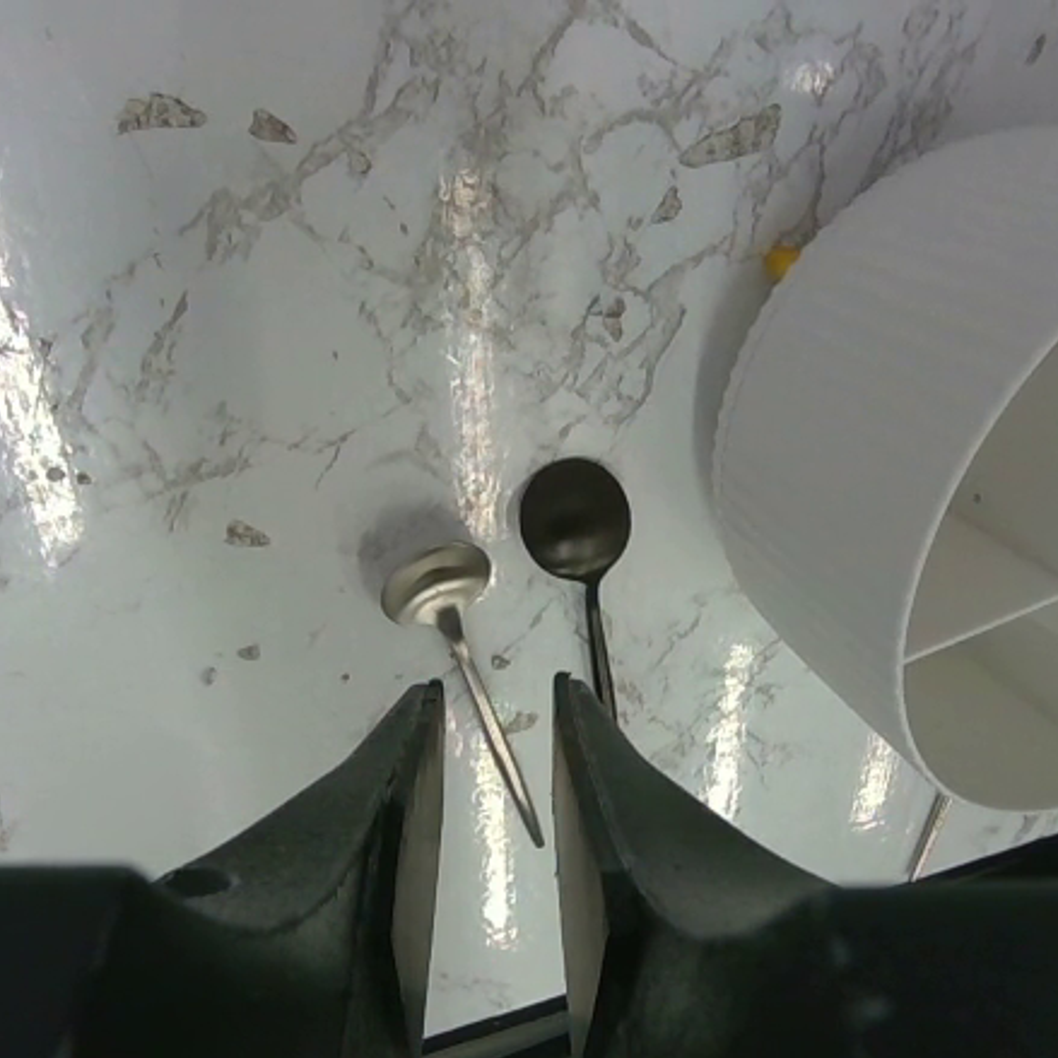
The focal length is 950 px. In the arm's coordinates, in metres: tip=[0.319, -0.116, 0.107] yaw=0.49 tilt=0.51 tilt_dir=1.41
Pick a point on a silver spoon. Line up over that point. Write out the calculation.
Silver spoon: at (430, 591)
Going straight down, the gripper lands at: (369, 482)
Offset right in the image ≈ 0.012 m
Offset up in the image ≈ -0.027 m
Image right, in the arm's axes = (cos(yaw), sin(yaw)) = (cos(0.49), sin(0.49)) = (0.882, 0.471)
Image up, in the arm's axes = (-sin(yaw), cos(yaw)) = (-0.471, 0.882)
Move = offset right × image right + offset up × image up = 0.012 × (0.882, 0.471) + (-0.027) × (-0.471, 0.882) = (0.023, -0.018) m
Goal = tip + move = (0.319, -0.116) + (0.023, -0.018) = (0.342, -0.134) m
Length of the move = √(0.023² + (-0.018)²) = 0.029 m
Lined up before the move (within 0.02 m)? 0.029 ≥ 0.02, so no
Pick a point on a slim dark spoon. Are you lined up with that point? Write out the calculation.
Slim dark spoon: at (574, 512)
Going straight down, the gripper lands at: (369, 482)
Offset right in the image ≈ 0.053 m
Offset up in the image ≈ -0.013 m
Image right, in the arm's axes = (cos(yaw), sin(yaw)) = (cos(0.49), sin(0.49)) = (0.882, 0.471)
Image up, in the arm's axes = (-sin(yaw), cos(yaw)) = (-0.471, 0.882)
Move = offset right × image right + offset up × image up = 0.053 × (0.882, 0.471) + (-0.013) × (-0.471, 0.882) = (0.053, 0.013) m
Goal = tip + move = (0.319, -0.116) + (0.053, 0.013) = (0.372, -0.103) m
Length of the move = √(0.053² + 0.013²) = 0.055 m
Lined up (within 0.02 m)? 0.055 ≥ 0.02, so no
